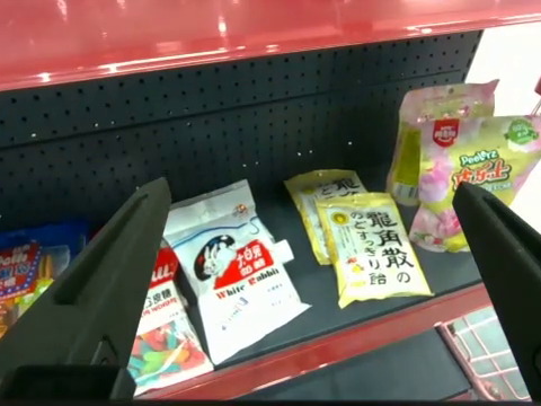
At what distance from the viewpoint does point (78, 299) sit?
0.08 m

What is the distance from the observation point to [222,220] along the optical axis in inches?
21.59

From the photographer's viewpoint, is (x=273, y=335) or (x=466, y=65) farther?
(x=466, y=65)

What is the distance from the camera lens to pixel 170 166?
1.914 ft

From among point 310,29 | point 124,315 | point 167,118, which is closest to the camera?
point 124,315

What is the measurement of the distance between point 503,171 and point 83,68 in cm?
51.6

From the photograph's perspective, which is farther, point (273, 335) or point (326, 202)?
point (326, 202)

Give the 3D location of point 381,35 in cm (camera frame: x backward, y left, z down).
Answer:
(-18.0, -5.5, -8.2)

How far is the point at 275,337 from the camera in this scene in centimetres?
47.1

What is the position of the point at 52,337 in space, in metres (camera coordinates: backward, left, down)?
(-0.072, 0.042, 0.026)

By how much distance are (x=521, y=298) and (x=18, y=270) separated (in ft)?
1.92

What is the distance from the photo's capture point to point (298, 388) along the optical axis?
0.80 meters

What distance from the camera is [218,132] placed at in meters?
0.57

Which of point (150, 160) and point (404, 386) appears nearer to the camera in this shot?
point (150, 160)

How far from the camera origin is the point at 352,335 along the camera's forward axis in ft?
1.59

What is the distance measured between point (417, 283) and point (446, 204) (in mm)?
118

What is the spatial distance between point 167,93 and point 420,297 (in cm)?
45.0

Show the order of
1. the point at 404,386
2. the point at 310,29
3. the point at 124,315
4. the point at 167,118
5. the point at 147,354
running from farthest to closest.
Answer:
the point at 404,386, the point at 167,118, the point at 147,354, the point at 310,29, the point at 124,315

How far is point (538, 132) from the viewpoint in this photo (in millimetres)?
474

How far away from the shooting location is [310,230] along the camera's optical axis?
57.9 centimetres

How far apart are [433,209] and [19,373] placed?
532 millimetres

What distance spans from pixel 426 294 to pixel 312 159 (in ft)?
0.96

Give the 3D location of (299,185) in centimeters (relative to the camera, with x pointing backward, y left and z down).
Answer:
(-64.9, -5.2, -3.0)
